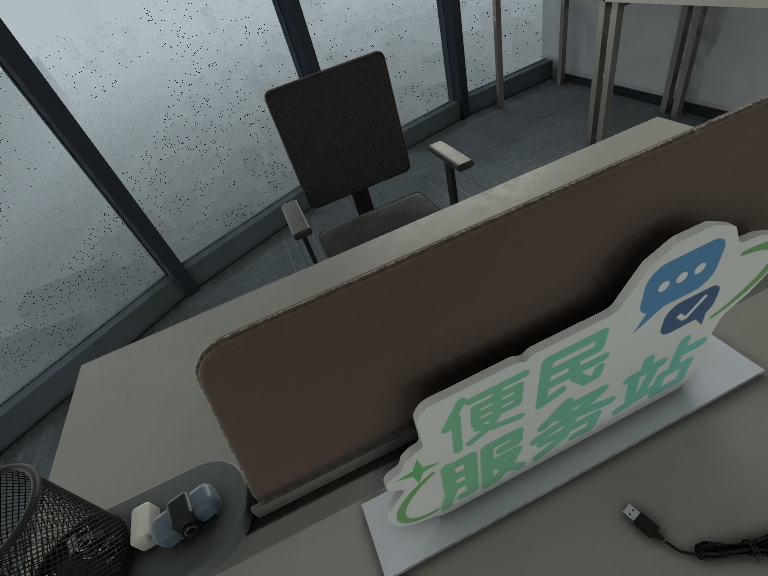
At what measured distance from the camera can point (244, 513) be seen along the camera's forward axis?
1.248 feet

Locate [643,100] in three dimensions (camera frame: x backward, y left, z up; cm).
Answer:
(-271.4, -175.3, 126.7)

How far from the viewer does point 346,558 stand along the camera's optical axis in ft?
1.551

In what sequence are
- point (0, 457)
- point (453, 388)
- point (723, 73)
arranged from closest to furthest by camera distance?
1. point (453, 388)
2. point (0, 457)
3. point (723, 73)

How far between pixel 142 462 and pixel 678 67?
10.343 feet

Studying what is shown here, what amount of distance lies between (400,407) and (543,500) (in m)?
0.234

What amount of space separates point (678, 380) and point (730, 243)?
8.73 inches

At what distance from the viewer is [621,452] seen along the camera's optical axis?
1.595 feet

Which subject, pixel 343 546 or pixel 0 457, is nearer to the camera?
pixel 343 546

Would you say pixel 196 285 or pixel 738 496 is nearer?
pixel 738 496

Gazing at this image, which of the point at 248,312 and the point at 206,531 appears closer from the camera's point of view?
the point at 206,531

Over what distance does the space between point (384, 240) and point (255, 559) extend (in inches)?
25.21

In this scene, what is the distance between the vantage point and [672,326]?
0.409 meters

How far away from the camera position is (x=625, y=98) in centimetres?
281.6

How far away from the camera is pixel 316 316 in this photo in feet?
0.921

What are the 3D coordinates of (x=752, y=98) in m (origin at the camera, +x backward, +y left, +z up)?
(-2.140, -1.963, 1.010)

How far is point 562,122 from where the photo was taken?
2775 mm

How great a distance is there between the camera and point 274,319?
0.278 meters

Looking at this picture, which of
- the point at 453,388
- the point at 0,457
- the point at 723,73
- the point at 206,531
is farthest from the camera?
the point at 723,73

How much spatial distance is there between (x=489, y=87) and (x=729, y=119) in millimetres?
3266

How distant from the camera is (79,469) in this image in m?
0.657

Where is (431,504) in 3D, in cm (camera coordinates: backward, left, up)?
(-44.4, -5.2, -23.9)

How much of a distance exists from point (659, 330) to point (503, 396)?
0.181 meters
